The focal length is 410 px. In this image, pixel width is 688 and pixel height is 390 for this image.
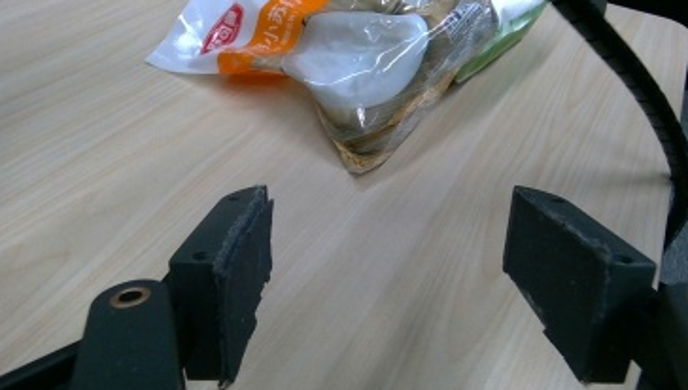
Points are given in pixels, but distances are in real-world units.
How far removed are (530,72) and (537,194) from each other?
0.238 metres

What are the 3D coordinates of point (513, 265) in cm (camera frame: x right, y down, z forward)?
(4.4, 1.9, 10.7)

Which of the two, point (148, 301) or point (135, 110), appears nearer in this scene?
point (148, 301)

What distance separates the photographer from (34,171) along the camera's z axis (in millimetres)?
225

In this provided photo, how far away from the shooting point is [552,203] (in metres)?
0.092

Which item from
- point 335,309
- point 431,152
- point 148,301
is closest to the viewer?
point 148,301

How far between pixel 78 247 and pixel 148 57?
0.529 feet

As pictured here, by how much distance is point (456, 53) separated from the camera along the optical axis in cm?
24.4

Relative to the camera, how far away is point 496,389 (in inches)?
6.20

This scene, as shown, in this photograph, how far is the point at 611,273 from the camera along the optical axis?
0.224 feet

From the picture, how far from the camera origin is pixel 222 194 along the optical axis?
0.218 meters

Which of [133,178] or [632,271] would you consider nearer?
[632,271]

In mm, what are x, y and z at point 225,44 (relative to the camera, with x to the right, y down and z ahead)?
(-84, -107, 293)

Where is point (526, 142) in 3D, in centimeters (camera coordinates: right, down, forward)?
(11.3, -3.2, 25.0)

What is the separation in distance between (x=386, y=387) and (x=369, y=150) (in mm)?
121

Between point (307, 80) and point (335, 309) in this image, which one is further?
point (307, 80)

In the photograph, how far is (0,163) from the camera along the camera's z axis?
0.229m

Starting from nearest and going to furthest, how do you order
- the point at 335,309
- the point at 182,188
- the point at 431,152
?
the point at 335,309, the point at 182,188, the point at 431,152

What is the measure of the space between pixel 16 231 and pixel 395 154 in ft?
0.647

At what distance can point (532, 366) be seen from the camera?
16.3 centimetres

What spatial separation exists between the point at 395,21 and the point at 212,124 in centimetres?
12.6

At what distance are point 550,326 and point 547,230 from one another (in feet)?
0.067

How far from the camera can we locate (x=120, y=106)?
26.2 centimetres
